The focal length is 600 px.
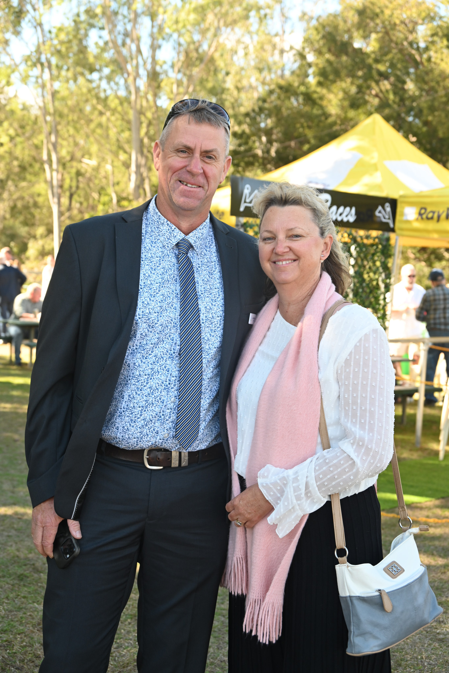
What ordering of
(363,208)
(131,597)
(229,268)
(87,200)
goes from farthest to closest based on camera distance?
(87,200)
(363,208)
(131,597)
(229,268)

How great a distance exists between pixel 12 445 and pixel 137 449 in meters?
5.38

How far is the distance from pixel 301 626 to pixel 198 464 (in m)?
0.65

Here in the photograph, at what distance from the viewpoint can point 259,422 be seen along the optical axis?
81.0 inches

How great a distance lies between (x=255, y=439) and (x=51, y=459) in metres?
0.70

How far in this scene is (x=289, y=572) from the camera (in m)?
2.07

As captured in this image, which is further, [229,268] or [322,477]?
[229,268]

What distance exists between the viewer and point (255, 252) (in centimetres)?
246

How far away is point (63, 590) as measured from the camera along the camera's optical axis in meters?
1.99

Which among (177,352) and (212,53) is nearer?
(177,352)

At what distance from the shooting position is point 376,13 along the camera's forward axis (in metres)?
20.4

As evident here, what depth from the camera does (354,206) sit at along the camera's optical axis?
673 centimetres

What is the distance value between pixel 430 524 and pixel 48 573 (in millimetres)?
3885

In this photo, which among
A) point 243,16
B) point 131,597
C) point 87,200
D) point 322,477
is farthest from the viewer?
point 87,200

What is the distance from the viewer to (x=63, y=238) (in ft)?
6.65

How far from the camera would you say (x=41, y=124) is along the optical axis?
25625mm

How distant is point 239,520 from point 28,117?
2694 cm

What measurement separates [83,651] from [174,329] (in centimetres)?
110

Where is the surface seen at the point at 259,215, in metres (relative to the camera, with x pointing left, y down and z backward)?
(-0.13, -0.47, -2.32)

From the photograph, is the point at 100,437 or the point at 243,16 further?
the point at 243,16

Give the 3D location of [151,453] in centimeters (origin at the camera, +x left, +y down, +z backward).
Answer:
(24, 40, -202)

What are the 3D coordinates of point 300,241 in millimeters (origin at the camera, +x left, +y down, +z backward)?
(-267, -333, -2105)

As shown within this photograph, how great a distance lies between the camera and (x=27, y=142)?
24094mm
